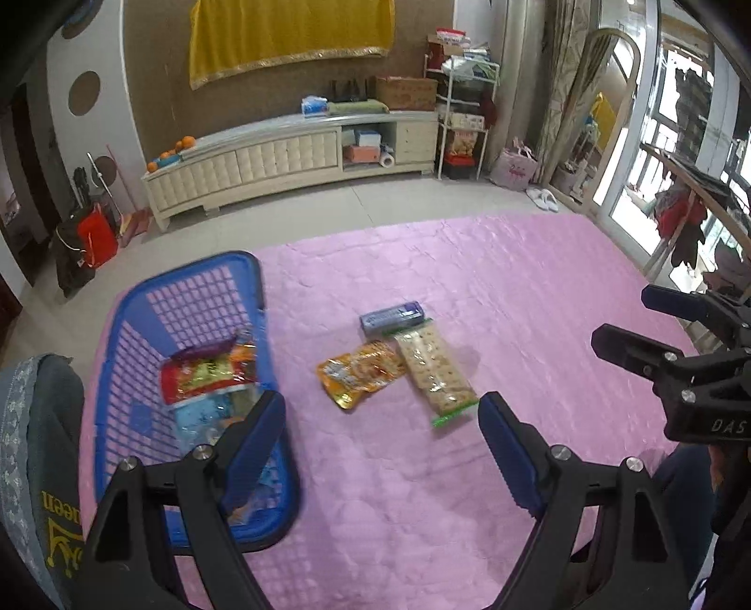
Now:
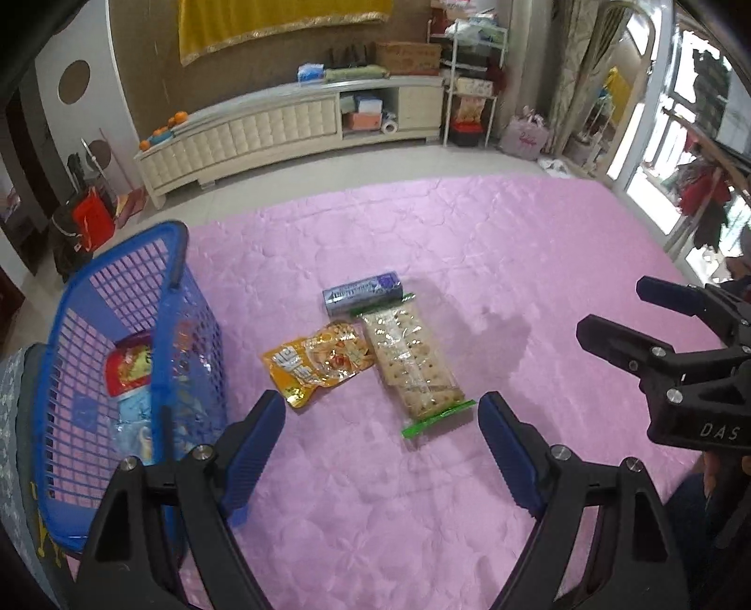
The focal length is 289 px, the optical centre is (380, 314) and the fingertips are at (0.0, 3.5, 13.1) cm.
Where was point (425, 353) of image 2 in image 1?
[445, 363]
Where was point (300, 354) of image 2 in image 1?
[347, 367]
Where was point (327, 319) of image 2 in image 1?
[364, 339]
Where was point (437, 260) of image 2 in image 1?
[448, 292]
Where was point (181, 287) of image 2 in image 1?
[264, 308]
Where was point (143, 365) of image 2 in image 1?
[205, 375]
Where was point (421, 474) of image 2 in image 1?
[449, 458]
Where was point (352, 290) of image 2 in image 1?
[385, 315]
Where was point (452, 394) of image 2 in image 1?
[468, 394]
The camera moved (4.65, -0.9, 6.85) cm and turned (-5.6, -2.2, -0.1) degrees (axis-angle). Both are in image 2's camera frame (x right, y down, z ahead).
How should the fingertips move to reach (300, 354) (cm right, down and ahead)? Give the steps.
In image 1: (347, 367)
Lens distortion: small
Corrected for the turn = (347, 367) rotated by (5.6, 2.2, 0.1) degrees = (358, 338)
Parallax in x = 358 - 300 = 58 px
Pixels from centre = 358 - 380 = -22 px
Depth = (focal length * move right - pixels from centre * move ahead) / parallax = (289 * 4.65 - (-22) * 6.85) / 58 = (1343.85 - (-150.7)) / 58 = 1494.55 / 58 = 25.8 cm
Right of the camera: about -7.3 cm
Down from the camera: about 3.7 cm
Offset = (right, down, depth) - fingertips = (-7.3, 3.7, 25.8) - (0.0, 3.5, 13.1) = (-7.3, 0.2, 12.7) cm
If I closed now, would that point be between the fingertips? no
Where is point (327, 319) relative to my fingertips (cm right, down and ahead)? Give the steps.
In image 1: (364, 339)
Lens distortion: small
Corrected for the turn = (364, 339) rotated by (5.6, 2.2, 0.1) degrees = (375, 311)
Parallax in x = 375 - 327 = 48 px
Pixels from centre = 375 - 380 = -5 px
Depth = (focal length * move right - pixels from centre * move ahead) / parallax = (289 * 4.65 - (-5) * 6.85) / 48 = (1343.85 - (-34.25)) / 48 = 1378.1 / 48 = 28.7 cm
Right of the camera = (x - centre x) * depth / focal length = (327 - 380) * 28.7 / 289 = -5.3 cm
Down from the camera = (y - centre y) * depth / focal length = (319 - 314) * 28.7 / 289 = 0.5 cm
Offset = (right, down, depth) - fingertips = (-5.3, 0.5, 28.7) - (0.0, 3.5, 13.1) = (-5.3, -3.0, 15.6) cm
If I closed now, would that point be between the fingertips? no
